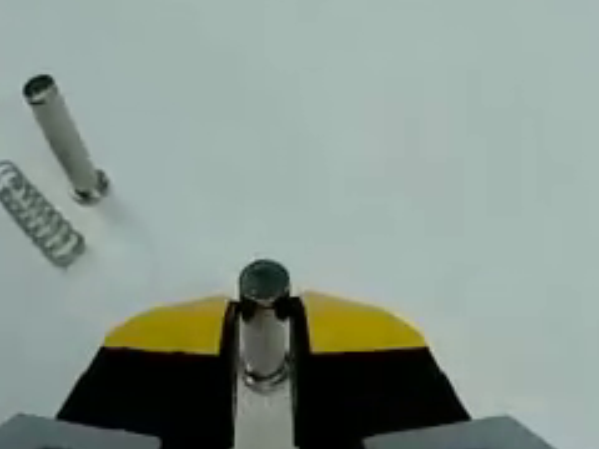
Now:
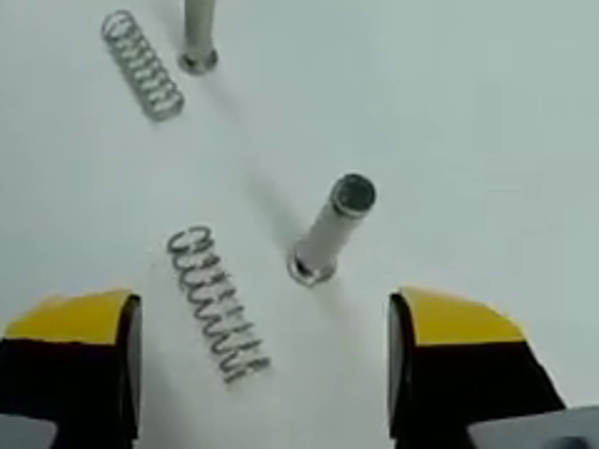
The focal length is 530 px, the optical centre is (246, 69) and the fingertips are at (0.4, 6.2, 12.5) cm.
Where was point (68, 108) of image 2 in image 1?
out of view
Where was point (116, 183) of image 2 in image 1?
[39, 339]
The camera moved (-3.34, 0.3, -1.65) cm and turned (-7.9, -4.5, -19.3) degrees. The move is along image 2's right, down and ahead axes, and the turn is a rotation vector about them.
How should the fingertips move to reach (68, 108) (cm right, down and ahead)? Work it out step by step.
Same point in image 1: out of view, so can't triangulate
Depth ≈ 20.3 cm
Right of the camera ≈ -7.1 cm
Down from the camera ≈ 1.6 cm
Offset = (right, down, depth) − fingertips = (-7.1, 1.6, 20.3) − (0.4, 6.2, 12.5) = (-7.5, -4.6, 7.8) cm
Between the fingers? no
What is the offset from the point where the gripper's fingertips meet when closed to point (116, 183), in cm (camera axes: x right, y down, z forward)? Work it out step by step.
Same point in image 1: (39, 339)
Lens distortion: too large to triangulate
Depth ≈ 18.4 cm
Right of the camera ≈ -4.7 cm
Down from the camera ≈ 4.1 cm
Offset = (right, down, depth) − fingertips = (-4.7, 4.1, 18.4) − (0.4, 6.2, 12.5) = (-5.1, -2.1, 5.9) cm
Between the fingers? no
